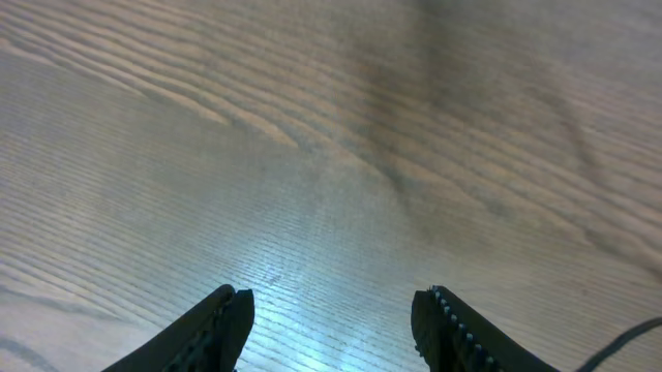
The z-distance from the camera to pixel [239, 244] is twenty-seven centimetres.
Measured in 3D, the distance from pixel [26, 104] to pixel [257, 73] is twenty centimetres.
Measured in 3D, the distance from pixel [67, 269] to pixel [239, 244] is fifteen centimetres.
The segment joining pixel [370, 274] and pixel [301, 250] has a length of six centimetres.
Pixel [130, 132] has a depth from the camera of twenty-eight centimetres.
